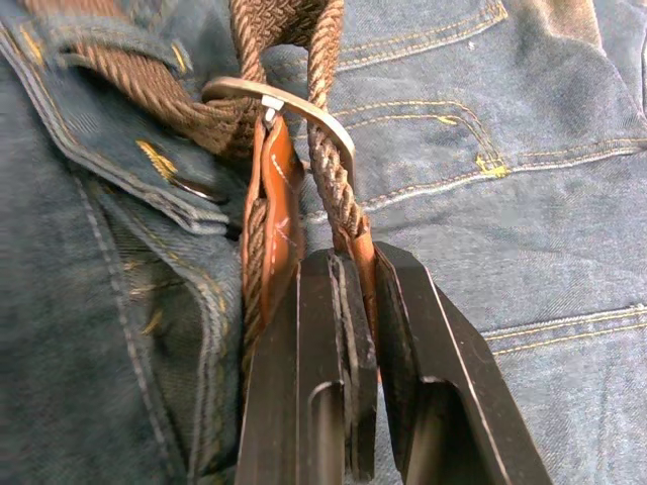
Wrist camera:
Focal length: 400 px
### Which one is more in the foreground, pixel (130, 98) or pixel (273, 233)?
pixel (273, 233)

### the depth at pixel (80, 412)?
approximately 9.3 centimeters

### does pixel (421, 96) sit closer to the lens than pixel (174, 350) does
no

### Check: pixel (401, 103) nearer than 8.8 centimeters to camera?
no

